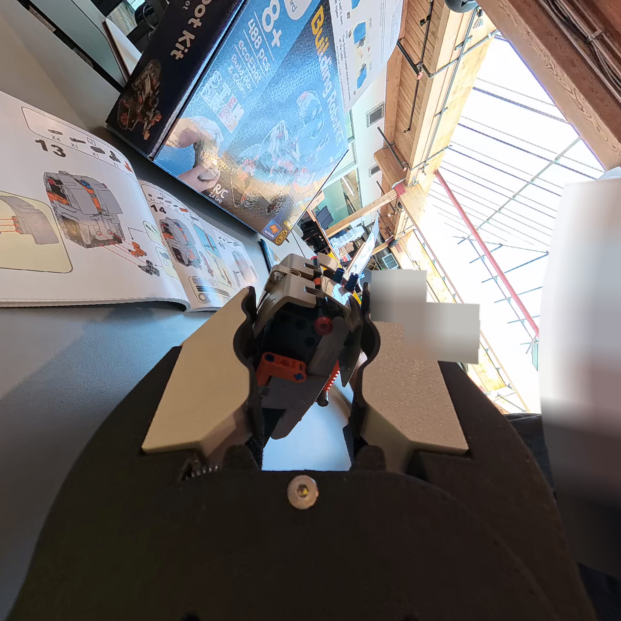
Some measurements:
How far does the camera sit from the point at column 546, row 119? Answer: roughly 4.01 m
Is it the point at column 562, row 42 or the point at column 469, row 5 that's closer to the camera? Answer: the point at column 562, row 42
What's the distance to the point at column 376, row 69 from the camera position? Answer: roughly 0.49 m
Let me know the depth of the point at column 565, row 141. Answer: roughly 4.04 m
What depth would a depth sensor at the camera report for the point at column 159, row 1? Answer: roughly 1.12 m
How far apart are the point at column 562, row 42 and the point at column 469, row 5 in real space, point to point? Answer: roughly 1.12 m
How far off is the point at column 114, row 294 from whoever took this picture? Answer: roughly 0.14 m
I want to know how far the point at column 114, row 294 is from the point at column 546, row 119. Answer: roughly 6.12 m
